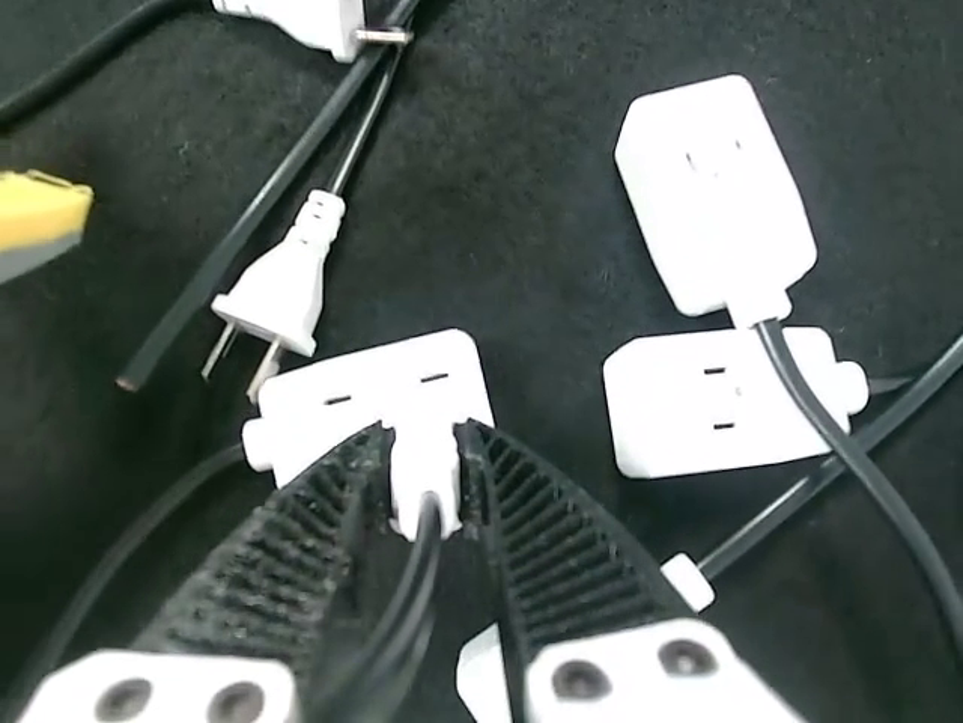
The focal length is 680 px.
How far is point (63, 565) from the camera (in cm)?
16.1
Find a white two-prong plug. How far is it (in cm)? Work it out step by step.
Position in the image: (276, 300)
Edge pixels: (235, 284), (322, 303)
Apparent size = sqrt((322 - 235)**2 + (303 - 284)**2) = 89 px
True size ~ 2.0 cm
Depth = focal length * true size / apparent size = 680 * 2.0 / 89 = 15.3 cm
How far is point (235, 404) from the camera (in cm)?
16.6
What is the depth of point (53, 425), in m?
0.17
